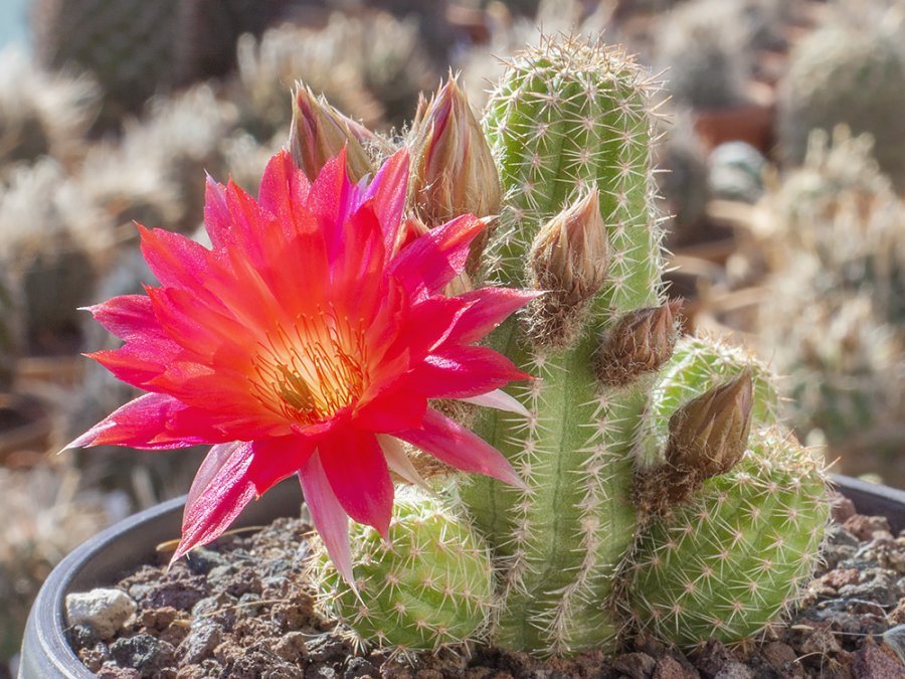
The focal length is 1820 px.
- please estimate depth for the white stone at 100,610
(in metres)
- Roughly 0.273 metres
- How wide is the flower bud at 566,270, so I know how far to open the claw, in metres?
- Roughly 0.011 metres
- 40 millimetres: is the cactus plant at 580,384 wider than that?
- Yes
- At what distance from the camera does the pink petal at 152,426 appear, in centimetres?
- Roughly 23.4 centimetres
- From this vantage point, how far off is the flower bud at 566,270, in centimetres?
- Roughly 24.5 centimetres
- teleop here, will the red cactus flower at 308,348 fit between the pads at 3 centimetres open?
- No
